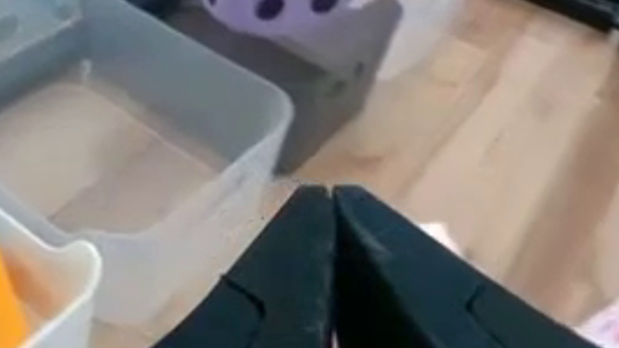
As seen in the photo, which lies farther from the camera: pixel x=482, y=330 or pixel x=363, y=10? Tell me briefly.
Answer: Between pixel x=363, y=10 and pixel x=482, y=330, the one that lies farther from the camera is pixel x=363, y=10.
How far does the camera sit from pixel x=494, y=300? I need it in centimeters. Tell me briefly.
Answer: Pixel x=494, y=300 is at a depth of 7.3 cm.
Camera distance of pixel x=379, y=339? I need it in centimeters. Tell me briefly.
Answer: Looking through the camera, pixel x=379, y=339 is about 8.0 cm away.
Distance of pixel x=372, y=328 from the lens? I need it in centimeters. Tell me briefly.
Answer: The depth of pixel x=372, y=328 is 8.2 cm.
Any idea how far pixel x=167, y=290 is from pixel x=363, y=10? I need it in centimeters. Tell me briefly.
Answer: In the real scene, pixel x=167, y=290 and pixel x=363, y=10 are separated by 22.9 cm, point to point.
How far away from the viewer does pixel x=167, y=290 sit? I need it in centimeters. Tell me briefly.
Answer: The distance between the lens and pixel x=167, y=290 is 40.0 cm.
